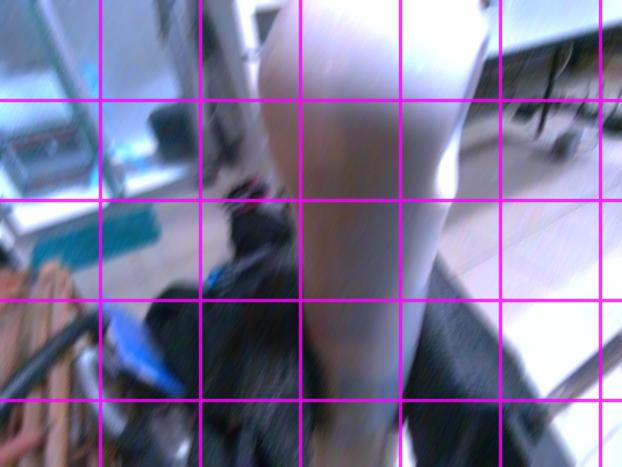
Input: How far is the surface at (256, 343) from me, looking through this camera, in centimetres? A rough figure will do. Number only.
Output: 6
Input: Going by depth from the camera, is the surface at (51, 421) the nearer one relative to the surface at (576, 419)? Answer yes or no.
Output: Yes.
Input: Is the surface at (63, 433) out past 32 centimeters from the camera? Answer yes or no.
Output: Yes.
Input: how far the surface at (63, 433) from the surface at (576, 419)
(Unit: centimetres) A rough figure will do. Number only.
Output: 91
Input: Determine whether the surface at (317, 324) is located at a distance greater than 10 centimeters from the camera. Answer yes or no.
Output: No.
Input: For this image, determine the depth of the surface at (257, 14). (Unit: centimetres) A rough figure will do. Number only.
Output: 132
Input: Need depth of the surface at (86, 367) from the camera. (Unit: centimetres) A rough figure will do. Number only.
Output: 60
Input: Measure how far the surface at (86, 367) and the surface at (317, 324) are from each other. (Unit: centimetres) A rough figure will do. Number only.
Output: 66
